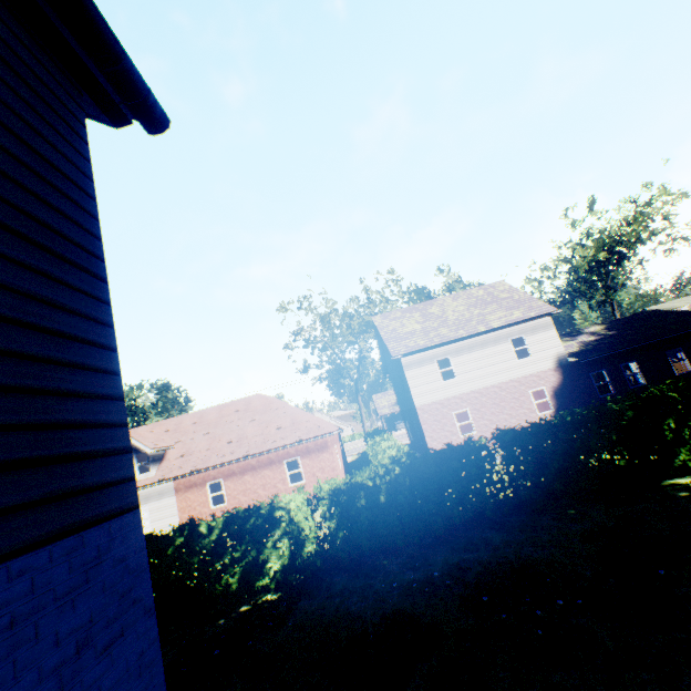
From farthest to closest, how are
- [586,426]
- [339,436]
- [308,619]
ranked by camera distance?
[339,436]
[586,426]
[308,619]

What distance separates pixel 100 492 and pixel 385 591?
304 inches

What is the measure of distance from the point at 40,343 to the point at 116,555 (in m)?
1.17

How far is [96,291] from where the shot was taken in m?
2.33

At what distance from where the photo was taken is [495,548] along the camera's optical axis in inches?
325

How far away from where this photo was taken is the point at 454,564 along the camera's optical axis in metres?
8.07

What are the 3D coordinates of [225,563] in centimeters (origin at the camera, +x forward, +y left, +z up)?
(947, 320, -581)

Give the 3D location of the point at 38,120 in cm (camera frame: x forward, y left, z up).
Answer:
(223, 193, 142)

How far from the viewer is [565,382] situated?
22.3 m

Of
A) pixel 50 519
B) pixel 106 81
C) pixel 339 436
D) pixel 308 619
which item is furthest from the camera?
pixel 339 436

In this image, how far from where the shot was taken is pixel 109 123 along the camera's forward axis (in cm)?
319

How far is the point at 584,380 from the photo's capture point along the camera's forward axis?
2230cm

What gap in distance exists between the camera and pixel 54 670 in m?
1.42

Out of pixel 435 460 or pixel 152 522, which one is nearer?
pixel 435 460

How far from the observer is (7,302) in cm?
166

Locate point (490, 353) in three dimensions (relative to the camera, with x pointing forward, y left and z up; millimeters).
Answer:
(22962, -9387, -557)

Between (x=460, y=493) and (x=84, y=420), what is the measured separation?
978 centimetres

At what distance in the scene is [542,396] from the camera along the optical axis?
2673cm

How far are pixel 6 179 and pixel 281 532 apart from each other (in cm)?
958

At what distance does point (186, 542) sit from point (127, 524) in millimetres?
9019

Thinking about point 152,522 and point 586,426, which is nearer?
point 586,426

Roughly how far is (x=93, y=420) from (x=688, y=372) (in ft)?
99.8

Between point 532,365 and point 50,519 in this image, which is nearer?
point 50,519
